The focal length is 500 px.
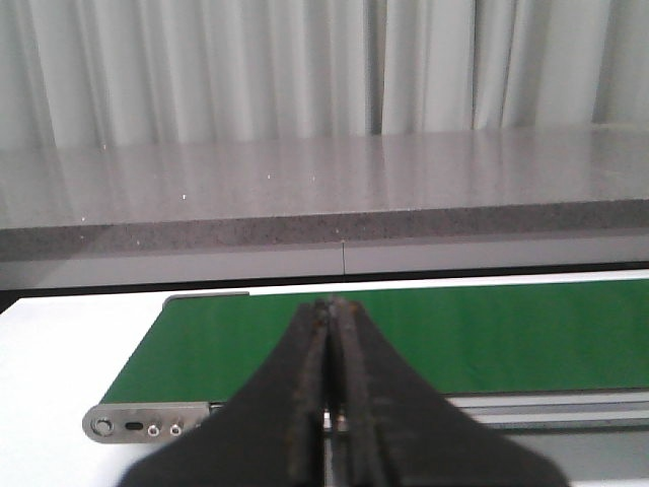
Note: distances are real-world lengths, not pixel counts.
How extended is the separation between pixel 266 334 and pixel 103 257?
32.3cm

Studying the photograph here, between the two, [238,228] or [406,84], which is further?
[406,84]

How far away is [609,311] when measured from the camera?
0.396 m

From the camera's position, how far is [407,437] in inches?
2.58

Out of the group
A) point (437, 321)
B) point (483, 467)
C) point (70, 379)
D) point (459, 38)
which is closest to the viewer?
point (483, 467)

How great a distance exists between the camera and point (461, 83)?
1017 mm

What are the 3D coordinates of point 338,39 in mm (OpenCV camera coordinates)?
(25, -360, 988)

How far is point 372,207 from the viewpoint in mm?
599

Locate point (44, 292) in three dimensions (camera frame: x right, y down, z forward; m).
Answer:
(-0.359, 0.091, 0.640)

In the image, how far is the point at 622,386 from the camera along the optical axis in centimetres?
30.5

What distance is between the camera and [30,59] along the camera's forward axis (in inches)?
39.67

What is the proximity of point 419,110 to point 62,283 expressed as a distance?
0.731 meters

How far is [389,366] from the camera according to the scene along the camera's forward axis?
0.282 ft

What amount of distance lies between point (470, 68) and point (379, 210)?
56.0 centimetres

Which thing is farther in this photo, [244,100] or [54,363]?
[244,100]

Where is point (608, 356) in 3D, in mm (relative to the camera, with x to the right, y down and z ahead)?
(191, 91, 337)

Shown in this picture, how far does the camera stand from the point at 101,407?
314 millimetres

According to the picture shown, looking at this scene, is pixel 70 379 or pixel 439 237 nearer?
pixel 70 379

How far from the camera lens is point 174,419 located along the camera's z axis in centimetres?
31.1

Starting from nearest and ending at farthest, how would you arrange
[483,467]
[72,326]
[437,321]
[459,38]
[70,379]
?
[483,467] → [437,321] → [70,379] → [72,326] → [459,38]

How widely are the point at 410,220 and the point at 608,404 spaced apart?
31.8 centimetres

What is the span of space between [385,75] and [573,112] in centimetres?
40.1

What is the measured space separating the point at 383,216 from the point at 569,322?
252 mm
